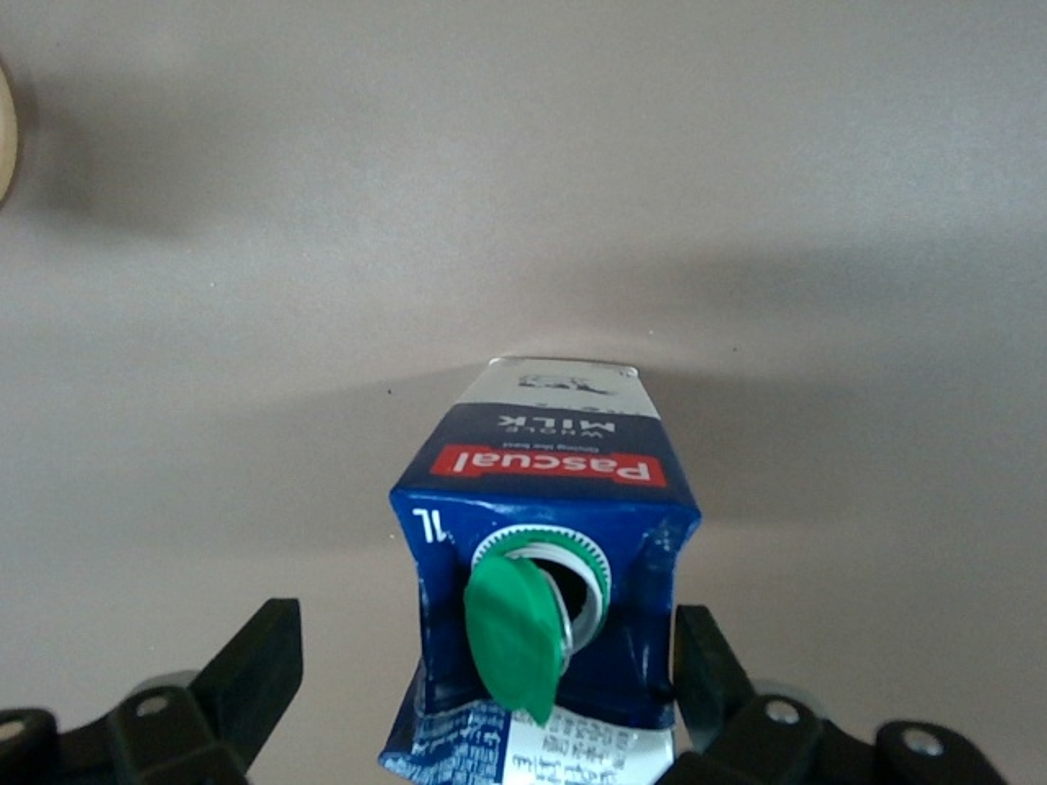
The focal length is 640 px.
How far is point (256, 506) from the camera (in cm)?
35.1
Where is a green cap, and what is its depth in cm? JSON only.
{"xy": [514, 622], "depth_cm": 13.0}
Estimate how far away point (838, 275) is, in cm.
30.9
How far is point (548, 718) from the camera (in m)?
0.130
